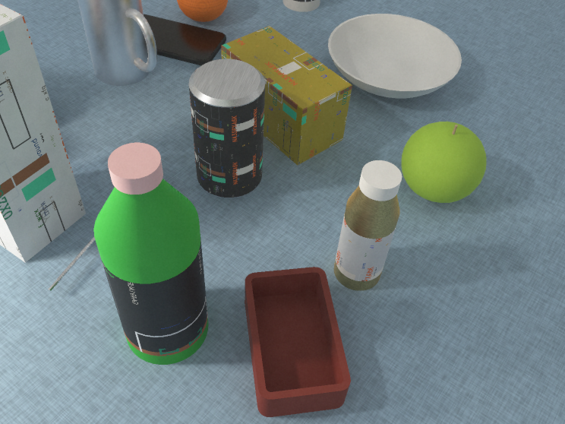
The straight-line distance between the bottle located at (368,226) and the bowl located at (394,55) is 37.3 cm.
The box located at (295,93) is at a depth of 57.0 cm.
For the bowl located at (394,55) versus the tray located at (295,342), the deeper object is the bowl.
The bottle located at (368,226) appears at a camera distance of 44.8 cm.
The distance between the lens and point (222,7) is 75.6 cm.
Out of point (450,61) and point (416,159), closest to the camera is point (416,159).
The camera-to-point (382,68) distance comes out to 72.5 cm.
